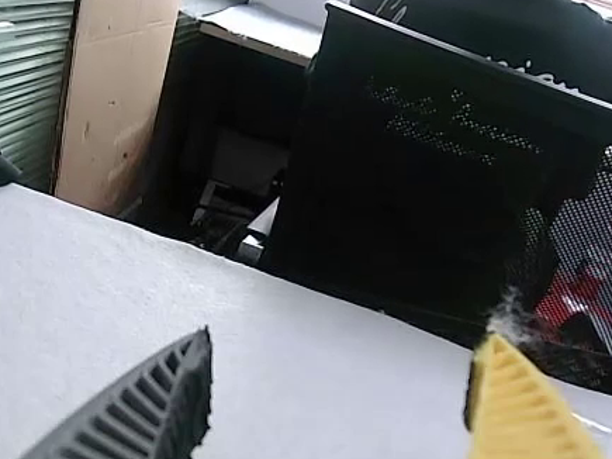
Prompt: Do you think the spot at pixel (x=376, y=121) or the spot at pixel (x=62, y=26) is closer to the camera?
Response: The spot at pixel (x=376, y=121)

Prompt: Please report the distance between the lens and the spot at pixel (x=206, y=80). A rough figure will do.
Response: 179 cm

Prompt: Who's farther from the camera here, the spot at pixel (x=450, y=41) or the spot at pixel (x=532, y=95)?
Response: The spot at pixel (x=450, y=41)

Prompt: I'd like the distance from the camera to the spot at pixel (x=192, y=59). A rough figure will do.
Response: 166 cm

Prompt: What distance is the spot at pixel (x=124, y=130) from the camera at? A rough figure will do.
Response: 129 cm

